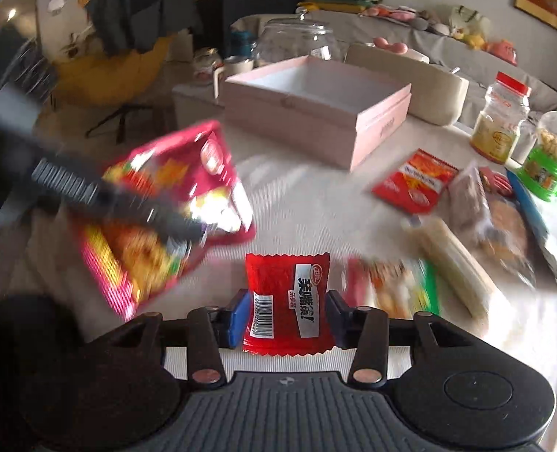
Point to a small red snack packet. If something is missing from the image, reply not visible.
(287, 302)
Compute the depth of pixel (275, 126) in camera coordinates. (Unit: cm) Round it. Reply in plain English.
I'd estimate 32 centimetres.
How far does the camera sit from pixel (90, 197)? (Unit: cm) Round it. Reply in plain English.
It's roughly 11 centimetres from the lens.
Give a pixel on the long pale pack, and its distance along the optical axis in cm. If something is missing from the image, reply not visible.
(455, 255), 18 centimetres
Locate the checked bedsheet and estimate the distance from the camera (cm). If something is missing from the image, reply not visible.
not visible
